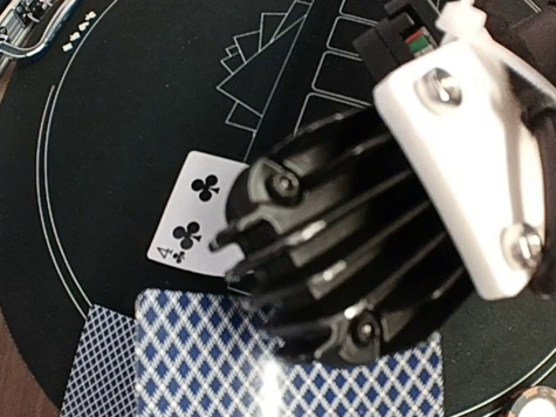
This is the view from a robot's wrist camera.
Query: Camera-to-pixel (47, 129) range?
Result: Somewhere near 21.9 cm.
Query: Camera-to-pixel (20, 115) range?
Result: Somewhere near 22.5 cm.
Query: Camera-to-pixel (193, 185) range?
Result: Somewhere near 20.1 cm.
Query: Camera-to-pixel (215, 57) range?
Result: Somewhere near 23.2 cm.
